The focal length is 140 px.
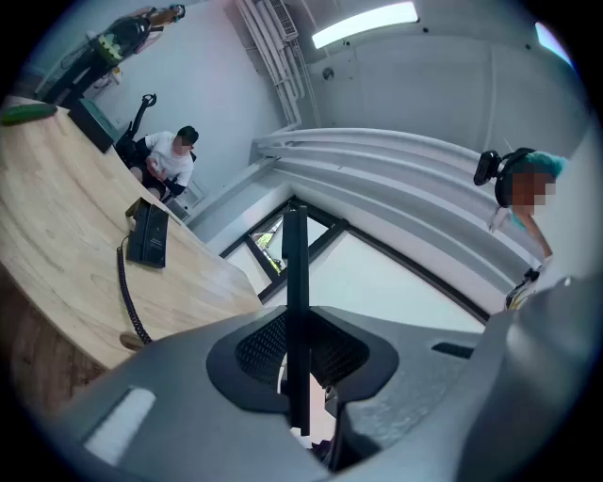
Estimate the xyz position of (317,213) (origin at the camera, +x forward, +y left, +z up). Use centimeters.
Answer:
(162.3, -18.3, 29.9)

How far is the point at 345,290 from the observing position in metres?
1.08

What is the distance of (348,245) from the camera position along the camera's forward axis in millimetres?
1315

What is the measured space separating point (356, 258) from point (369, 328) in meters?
1.24

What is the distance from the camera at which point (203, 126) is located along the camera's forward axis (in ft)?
5.21

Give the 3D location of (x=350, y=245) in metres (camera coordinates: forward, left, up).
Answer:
(1.307, -0.462, -0.059)

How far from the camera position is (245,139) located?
2084mm

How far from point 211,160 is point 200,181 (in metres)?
0.39

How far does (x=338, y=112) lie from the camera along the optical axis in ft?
6.11

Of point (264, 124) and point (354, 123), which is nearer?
point (354, 123)

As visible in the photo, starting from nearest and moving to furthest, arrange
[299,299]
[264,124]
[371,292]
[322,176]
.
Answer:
[299,299] < [371,292] < [322,176] < [264,124]

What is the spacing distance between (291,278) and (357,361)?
0.07 meters

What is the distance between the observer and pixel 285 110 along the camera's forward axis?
1.97 meters

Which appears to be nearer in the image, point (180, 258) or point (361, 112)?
point (180, 258)

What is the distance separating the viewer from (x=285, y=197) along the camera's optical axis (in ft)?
6.23

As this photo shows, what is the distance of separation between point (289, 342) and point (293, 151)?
1869 mm

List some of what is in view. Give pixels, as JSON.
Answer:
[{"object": "handset", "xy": [138, 230]}]

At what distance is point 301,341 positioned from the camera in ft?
0.30
